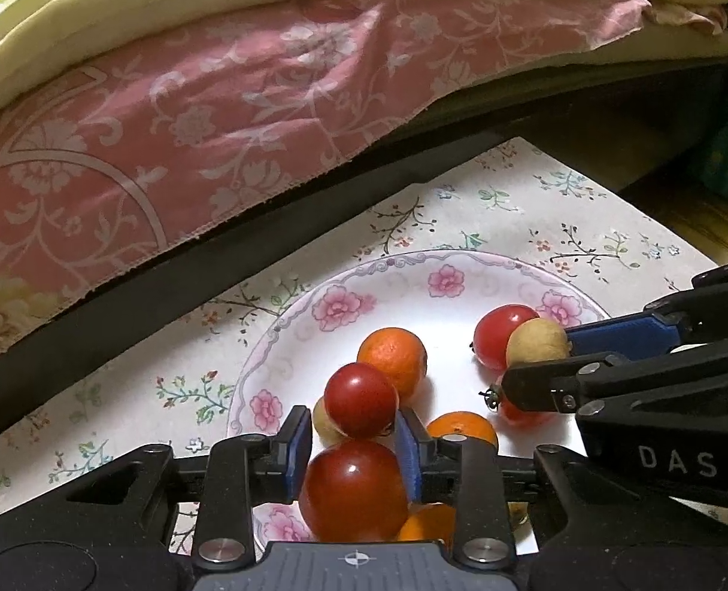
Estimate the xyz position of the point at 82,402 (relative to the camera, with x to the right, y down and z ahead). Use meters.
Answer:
(-0.165, 0.061, 0.220)

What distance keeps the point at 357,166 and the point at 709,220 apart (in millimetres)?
861

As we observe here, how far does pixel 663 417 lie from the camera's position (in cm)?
7.3

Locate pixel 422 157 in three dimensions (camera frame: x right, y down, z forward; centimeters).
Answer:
(3.9, -9.3, 28.8)

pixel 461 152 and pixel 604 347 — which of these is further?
pixel 461 152

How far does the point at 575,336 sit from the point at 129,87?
23.8cm

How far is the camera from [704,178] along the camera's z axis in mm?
786

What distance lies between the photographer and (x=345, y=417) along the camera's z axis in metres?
0.15

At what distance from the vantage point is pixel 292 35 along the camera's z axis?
0.714 ft

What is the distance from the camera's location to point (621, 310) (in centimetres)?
22.7

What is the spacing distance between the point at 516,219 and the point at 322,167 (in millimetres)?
129

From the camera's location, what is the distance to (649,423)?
0.07m

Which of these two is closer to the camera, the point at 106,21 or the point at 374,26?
the point at 106,21

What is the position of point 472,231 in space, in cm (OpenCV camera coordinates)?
(6.7, -4.0, 27.2)

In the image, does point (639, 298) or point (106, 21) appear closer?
point (106, 21)

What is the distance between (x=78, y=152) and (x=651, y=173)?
0.69 metres

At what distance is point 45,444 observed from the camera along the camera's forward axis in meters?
0.20

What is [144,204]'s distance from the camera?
0.21m

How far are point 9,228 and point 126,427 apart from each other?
0.12 metres

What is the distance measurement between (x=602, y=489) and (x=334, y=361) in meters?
0.15

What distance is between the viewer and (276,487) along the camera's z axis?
10.0 centimetres

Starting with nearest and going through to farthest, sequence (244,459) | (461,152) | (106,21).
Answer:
(244,459)
(106,21)
(461,152)

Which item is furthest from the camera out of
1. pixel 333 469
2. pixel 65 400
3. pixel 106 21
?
pixel 65 400
